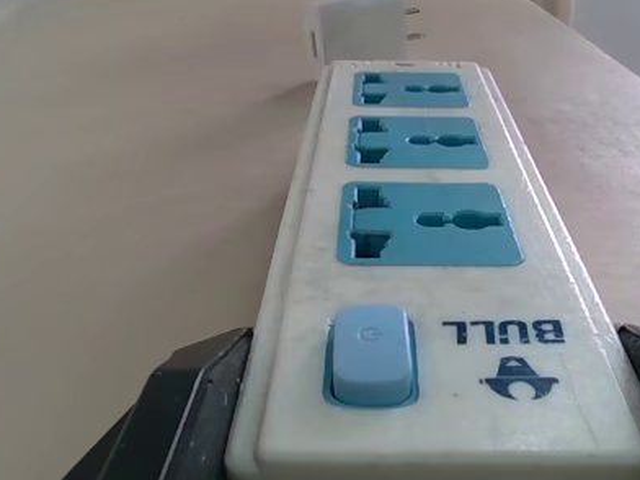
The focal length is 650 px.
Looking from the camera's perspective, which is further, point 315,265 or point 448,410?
point 315,265

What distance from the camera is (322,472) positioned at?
3.05 inches

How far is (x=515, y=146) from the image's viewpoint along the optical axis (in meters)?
0.170

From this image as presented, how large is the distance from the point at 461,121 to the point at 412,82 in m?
0.037

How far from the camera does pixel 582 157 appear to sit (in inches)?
8.86

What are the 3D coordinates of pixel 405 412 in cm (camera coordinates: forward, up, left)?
(8.3, -2.3, -1.1)

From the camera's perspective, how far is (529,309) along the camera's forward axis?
0.101 m

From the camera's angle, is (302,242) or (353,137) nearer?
(302,242)

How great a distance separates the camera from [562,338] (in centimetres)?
9.4

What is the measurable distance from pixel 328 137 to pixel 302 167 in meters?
0.018

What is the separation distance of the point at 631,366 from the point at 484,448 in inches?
1.12

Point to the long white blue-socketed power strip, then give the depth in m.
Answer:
(435, 293), 0.107 m

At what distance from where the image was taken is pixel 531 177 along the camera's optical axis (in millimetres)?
150

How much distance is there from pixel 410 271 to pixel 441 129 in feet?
0.242

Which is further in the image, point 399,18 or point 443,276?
point 399,18

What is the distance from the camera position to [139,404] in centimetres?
7.7

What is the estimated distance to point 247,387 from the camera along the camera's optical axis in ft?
0.293

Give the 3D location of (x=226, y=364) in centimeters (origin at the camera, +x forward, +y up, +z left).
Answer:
(8.9, -1.7, 1.3)
